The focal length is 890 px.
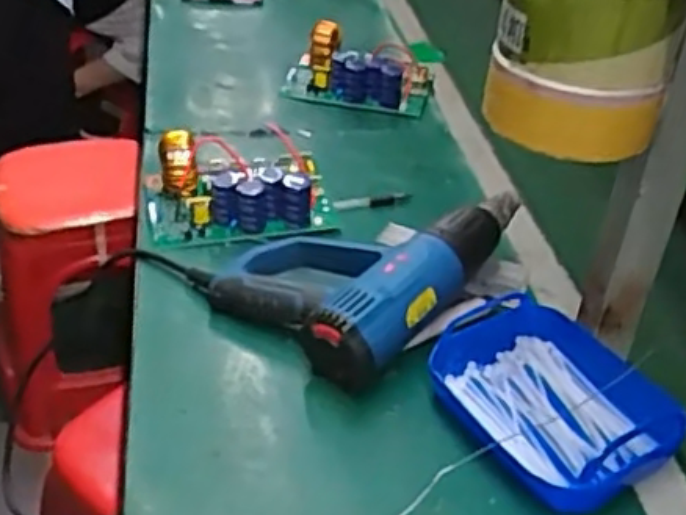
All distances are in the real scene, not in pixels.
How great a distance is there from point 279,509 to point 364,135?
23.92 inches

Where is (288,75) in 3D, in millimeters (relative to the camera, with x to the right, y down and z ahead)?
(-78, -263, 1296)

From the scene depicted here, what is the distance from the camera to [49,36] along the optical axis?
1893mm

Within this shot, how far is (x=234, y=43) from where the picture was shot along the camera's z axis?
4.686 feet

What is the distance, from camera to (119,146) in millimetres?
1753

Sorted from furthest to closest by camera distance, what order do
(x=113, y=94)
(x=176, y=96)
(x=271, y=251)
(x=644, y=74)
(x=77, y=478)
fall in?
(x=113, y=94)
(x=176, y=96)
(x=77, y=478)
(x=271, y=251)
(x=644, y=74)

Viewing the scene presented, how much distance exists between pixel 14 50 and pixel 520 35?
1598 mm

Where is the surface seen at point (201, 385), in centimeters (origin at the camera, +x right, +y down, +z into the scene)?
(-12.2, 11.1, 76.8)

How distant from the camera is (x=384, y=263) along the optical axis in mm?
795

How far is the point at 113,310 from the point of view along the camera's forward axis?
81.11 inches

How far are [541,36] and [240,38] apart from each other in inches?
36.58

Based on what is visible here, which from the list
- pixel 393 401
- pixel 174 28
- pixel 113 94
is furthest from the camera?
pixel 113 94

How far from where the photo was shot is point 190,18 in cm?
152.0

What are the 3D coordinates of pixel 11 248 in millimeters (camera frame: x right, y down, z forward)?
(-565, -16, 1531)

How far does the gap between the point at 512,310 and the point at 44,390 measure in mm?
1112

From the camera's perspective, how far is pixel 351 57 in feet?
4.09

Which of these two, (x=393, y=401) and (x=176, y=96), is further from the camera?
(x=176, y=96)

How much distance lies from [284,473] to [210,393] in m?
0.11

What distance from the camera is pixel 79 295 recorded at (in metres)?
2.07

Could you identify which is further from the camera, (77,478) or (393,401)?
(77,478)

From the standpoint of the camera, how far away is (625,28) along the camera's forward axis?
0.56 m

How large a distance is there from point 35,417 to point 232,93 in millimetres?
785

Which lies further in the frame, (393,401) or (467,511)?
(393,401)
